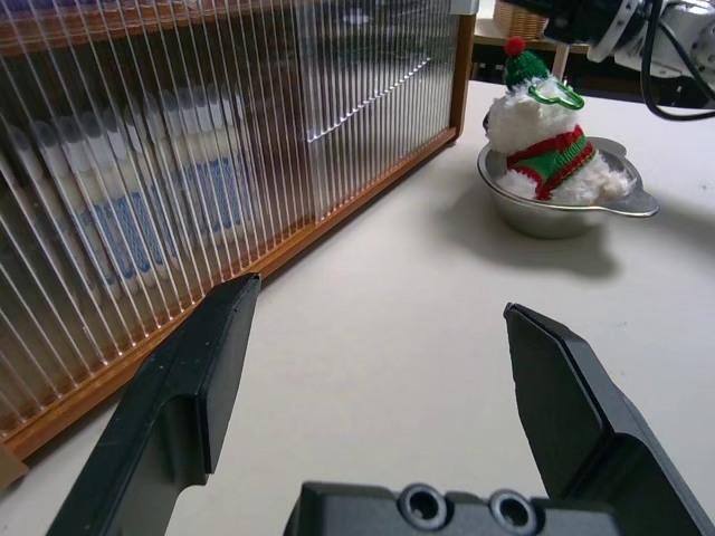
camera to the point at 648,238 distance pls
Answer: 13.5 in.
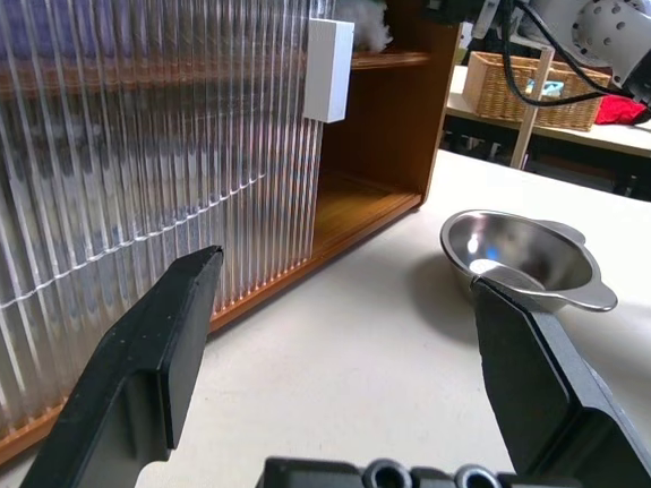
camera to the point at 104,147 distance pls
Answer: 7.4 in.
